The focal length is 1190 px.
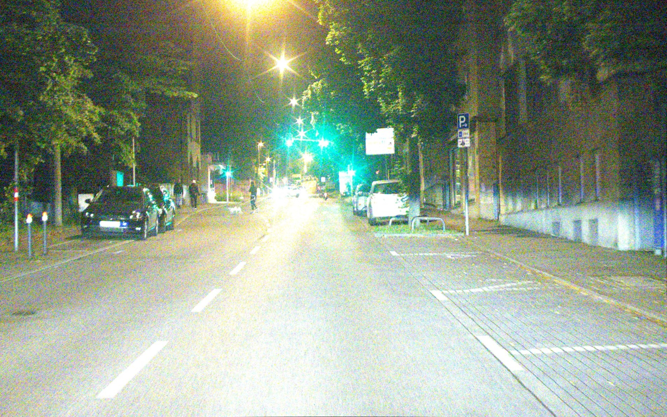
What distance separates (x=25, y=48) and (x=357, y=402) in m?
18.9

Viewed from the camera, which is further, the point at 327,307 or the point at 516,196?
the point at 516,196

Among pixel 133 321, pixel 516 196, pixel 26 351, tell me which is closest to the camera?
pixel 26 351

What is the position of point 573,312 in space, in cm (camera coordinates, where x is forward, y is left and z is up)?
(1348, -274, -122)

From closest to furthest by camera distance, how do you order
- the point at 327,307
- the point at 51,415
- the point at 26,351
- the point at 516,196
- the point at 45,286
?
the point at 51,415, the point at 26,351, the point at 327,307, the point at 45,286, the point at 516,196

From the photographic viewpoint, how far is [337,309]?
1421cm

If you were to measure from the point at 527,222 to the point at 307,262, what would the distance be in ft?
44.9

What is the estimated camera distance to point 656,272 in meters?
17.9

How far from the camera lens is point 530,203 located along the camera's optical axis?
34632 millimetres

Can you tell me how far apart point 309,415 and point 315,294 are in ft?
26.5

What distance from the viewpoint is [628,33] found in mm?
14470

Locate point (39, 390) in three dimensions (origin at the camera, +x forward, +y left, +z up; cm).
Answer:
(861, 211, -134)

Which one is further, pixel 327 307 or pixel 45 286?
pixel 45 286

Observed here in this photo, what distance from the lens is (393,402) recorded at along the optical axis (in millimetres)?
8301

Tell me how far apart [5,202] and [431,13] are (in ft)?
40.8

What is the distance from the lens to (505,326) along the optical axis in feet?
41.4

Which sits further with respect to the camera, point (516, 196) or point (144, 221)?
point (516, 196)

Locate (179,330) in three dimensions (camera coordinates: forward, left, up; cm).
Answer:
(1212, 154, -127)

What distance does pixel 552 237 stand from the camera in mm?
27273

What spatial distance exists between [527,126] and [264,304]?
69.3 feet

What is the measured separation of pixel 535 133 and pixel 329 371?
2437 cm

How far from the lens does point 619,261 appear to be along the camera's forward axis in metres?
20.4

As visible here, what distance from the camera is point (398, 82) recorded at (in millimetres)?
31690
